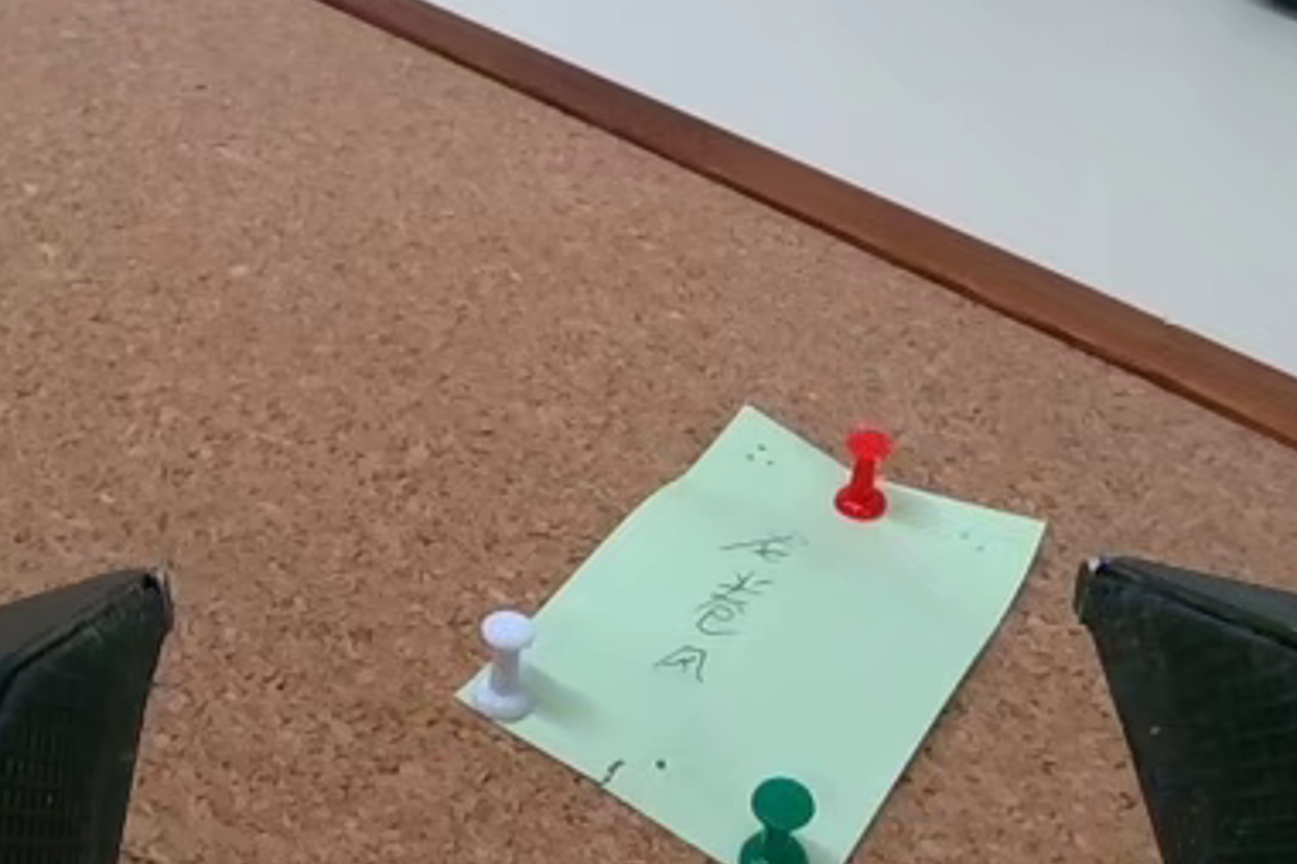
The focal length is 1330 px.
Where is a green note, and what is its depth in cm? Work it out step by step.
Position in the image: (749, 640)
Edge pixels: (619, 530), (929, 723)
Apparent size = sqrt((929 - 619)^2 + (723 - 530)^2) = 365 px
True size: about 5.0 cm
Depth = focal length * true size / apparent size = 1330 * 5.0 / 365 = 18.2 cm
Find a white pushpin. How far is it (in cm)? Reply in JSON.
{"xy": [503, 633], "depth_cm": 16.3}
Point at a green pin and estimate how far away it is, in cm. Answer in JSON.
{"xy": [769, 862], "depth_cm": 15.2}
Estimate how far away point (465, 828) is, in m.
0.155
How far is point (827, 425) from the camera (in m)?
0.219
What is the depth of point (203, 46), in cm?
32.4
